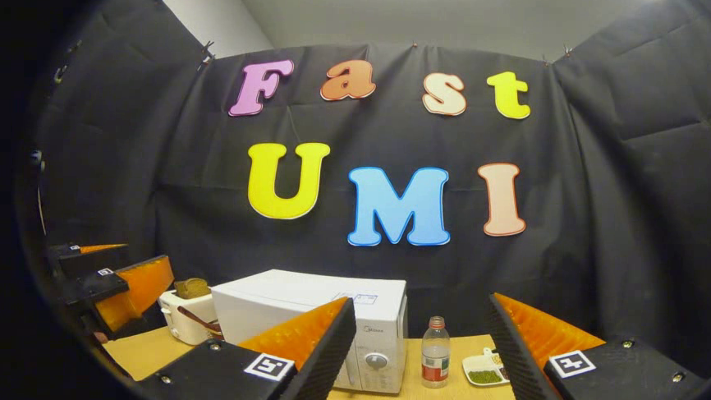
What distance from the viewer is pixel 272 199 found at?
3.261 feet

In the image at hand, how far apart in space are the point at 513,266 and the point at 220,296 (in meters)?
0.906

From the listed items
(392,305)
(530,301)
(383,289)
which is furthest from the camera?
(530,301)

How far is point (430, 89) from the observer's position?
3.244 ft

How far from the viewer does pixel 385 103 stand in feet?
3.293

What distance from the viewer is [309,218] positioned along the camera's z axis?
0.967 metres

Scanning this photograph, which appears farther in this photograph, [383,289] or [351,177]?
[351,177]

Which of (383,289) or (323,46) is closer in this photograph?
(383,289)

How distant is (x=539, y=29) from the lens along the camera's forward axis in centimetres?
146.5

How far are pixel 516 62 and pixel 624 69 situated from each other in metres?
0.602

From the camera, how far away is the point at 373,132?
3.241 feet

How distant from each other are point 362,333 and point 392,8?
2629 millimetres

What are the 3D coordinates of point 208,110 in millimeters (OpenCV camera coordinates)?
(-761, -473, 1101)

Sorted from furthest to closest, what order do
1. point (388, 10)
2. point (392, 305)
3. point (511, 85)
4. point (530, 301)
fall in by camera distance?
point (388, 10) > point (511, 85) > point (530, 301) > point (392, 305)

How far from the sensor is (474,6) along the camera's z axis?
1.514 meters

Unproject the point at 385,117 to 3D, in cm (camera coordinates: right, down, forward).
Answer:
(10.8, -37.0, 99.2)

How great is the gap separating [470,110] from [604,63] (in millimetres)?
615

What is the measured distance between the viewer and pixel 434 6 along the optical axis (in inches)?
65.11

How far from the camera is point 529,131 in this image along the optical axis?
866 mm

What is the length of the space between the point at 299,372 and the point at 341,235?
0.867 meters

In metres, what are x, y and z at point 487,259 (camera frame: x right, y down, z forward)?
(0.455, 0.245, 0.830)

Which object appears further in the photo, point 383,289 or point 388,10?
point 388,10

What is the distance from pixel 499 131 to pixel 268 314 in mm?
1029
